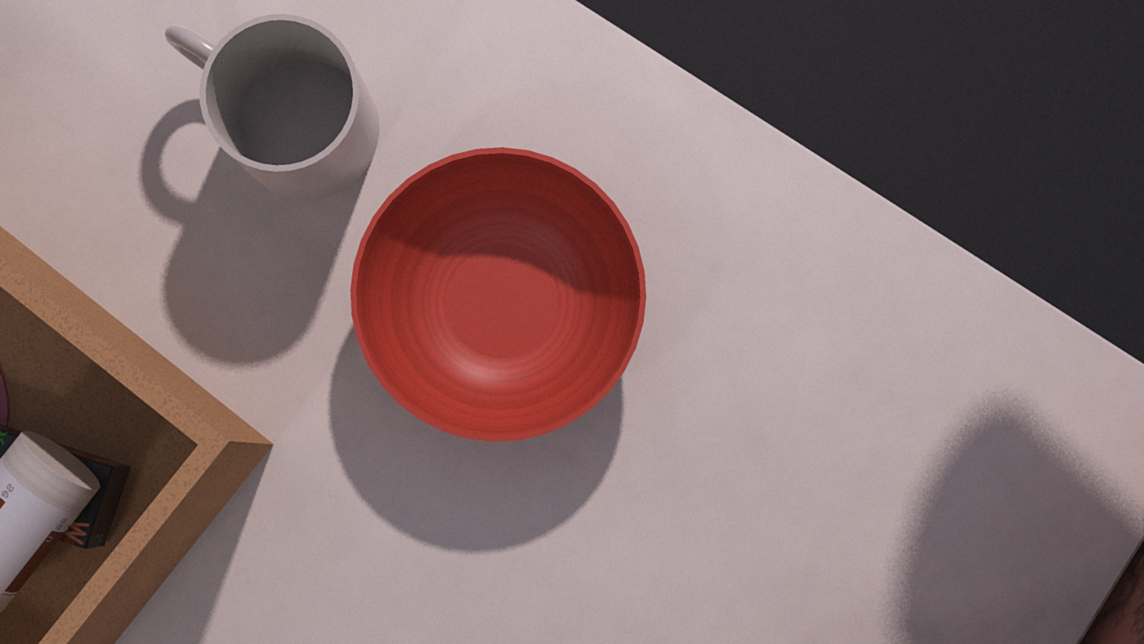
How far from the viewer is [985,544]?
921 millimetres

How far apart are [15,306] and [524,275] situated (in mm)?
273

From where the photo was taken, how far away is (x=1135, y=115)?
1869 millimetres

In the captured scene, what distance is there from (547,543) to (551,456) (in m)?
0.05

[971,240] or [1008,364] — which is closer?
[1008,364]

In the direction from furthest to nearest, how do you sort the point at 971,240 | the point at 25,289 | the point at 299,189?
the point at 971,240 → the point at 299,189 → the point at 25,289

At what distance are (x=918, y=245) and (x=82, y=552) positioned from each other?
0.47 m

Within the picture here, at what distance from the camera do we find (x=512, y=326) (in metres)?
0.93

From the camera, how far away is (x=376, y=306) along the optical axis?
2.956 ft

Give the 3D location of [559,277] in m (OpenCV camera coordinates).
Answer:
(-0.007, -0.024, 0.929)

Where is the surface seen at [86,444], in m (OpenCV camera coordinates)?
(-0.258, 0.065, 0.923)

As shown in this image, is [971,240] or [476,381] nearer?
[476,381]

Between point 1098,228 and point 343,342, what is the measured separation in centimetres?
116.0

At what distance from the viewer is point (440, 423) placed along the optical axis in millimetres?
874

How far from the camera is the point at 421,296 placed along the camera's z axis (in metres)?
0.93

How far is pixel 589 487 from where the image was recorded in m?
0.92

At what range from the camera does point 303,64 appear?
939 millimetres
